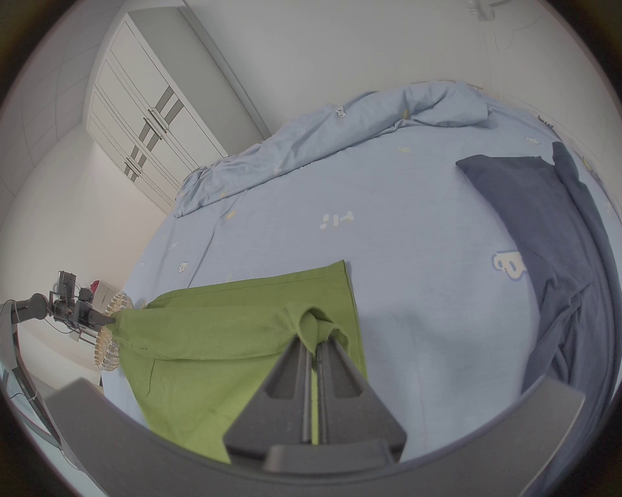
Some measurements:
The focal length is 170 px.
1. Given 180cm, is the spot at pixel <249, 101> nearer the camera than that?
yes
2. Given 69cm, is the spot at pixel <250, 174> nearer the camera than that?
yes
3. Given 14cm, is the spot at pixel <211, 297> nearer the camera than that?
no
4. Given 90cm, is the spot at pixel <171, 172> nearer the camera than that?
no
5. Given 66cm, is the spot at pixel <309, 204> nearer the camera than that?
yes
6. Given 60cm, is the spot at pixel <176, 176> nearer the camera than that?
no
